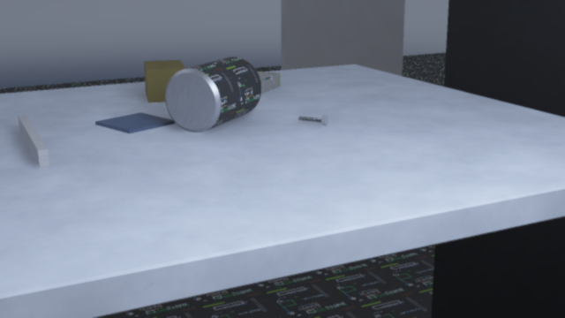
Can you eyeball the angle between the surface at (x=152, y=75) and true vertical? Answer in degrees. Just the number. 0
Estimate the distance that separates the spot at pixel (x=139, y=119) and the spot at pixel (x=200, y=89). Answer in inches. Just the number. 4.4
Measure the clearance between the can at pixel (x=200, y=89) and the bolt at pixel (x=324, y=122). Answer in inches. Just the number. 2.3
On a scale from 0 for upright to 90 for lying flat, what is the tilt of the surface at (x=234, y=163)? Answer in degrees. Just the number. 90
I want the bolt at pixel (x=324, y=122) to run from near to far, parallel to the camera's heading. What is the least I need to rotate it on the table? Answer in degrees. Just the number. 65
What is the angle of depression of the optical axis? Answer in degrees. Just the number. 16
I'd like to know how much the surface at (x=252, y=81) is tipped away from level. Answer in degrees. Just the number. 72
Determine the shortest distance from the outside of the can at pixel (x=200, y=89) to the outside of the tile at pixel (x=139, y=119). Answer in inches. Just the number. 0.7
